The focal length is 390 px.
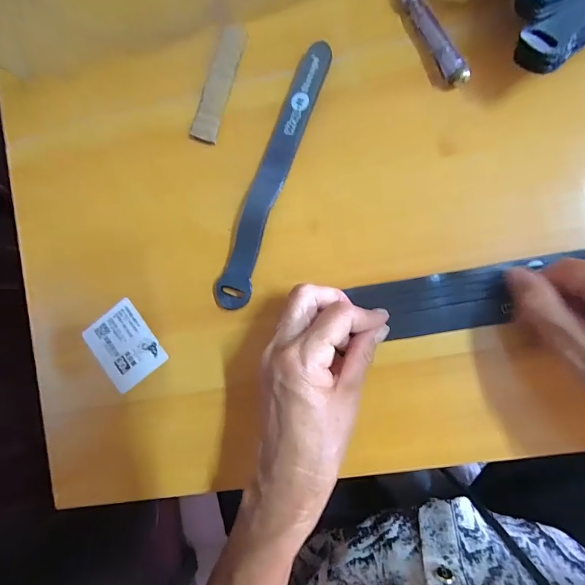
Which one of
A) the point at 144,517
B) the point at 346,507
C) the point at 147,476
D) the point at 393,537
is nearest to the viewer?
the point at 393,537

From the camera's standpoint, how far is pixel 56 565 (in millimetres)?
527

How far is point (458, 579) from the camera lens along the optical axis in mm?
238

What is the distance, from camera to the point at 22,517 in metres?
0.495

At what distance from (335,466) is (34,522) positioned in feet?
1.654

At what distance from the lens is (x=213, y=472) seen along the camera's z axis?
29.7 cm

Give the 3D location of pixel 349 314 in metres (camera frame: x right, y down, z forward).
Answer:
(0.034, 0.013, 0.237)

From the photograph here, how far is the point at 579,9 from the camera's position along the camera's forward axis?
23.3cm

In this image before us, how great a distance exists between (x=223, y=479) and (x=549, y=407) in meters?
0.280

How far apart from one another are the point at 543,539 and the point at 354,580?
156 mm

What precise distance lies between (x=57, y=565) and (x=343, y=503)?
15.85 inches

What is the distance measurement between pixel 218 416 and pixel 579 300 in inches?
9.81

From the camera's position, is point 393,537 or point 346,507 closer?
point 393,537

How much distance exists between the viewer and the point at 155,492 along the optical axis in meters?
0.304

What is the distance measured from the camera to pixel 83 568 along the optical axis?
1.857 feet

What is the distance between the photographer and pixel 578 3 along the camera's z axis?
23.4 centimetres

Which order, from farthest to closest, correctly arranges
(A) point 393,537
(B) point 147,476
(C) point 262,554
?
1. (B) point 147,476
2. (A) point 393,537
3. (C) point 262,554

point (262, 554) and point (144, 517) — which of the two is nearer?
point (262, 554)

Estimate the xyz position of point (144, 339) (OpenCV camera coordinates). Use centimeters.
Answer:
(-11.6, 3.7, 30.8)

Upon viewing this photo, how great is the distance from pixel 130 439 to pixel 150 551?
1.652 ft

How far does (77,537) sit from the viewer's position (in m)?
0.568

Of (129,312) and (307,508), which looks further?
(129,312)

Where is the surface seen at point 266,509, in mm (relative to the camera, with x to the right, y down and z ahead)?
(-15, 123, 223)
